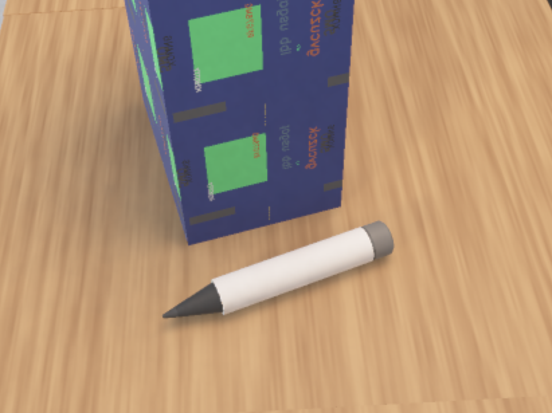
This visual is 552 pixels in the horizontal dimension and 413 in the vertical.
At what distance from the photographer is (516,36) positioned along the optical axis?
40.1 centimetres

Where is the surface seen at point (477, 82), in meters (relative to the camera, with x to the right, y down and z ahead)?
(0.094, -0.058, 0.380)

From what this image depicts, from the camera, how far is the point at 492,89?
37.7cm

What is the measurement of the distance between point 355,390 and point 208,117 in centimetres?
10.6

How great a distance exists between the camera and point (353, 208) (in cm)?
33.2

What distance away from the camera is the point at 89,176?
34.7 cm

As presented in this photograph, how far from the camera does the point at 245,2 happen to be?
24.2 centimetres

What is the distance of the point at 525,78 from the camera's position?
15.01 inches

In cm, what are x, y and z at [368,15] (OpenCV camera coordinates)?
(4.7, -9.8, 41.6)

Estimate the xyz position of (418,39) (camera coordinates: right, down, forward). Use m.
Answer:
(0.070, -0.083, 0.402)

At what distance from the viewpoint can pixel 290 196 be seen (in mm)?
317

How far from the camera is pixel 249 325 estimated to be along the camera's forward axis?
0.973ft

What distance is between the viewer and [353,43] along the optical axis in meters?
0.40
